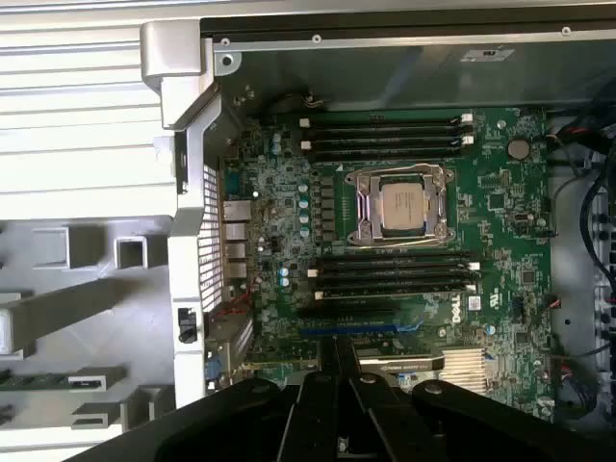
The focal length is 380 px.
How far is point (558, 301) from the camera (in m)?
0.354
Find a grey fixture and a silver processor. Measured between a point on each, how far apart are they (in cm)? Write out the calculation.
Grey fixture: at (58, 309), depth: about 28.5 cm
Silver processor: at (401, 207), depth: about 35.0 cm
Offset in the image plane: about 28.9 cm
Depth offset = 35.0 - 28.5 = 6.5 cm
Straight-line distance = sqrt(offset in the image plane^2 + depth offset^2) = sqrt(28.9^2 + 6.5^2) = 29.6 cm
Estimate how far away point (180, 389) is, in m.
0.209
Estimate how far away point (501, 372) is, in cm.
35.9
